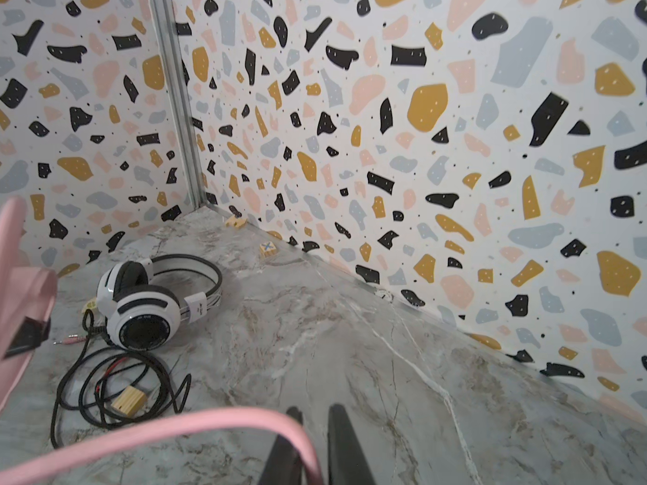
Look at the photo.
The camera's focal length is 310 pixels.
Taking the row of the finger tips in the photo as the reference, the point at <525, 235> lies above it.
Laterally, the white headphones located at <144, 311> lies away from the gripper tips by 0.241 meters left.
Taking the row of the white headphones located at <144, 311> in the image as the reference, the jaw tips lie below it.
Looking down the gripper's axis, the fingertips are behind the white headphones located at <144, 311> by 0.300 meters.
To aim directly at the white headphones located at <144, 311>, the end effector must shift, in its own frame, down.
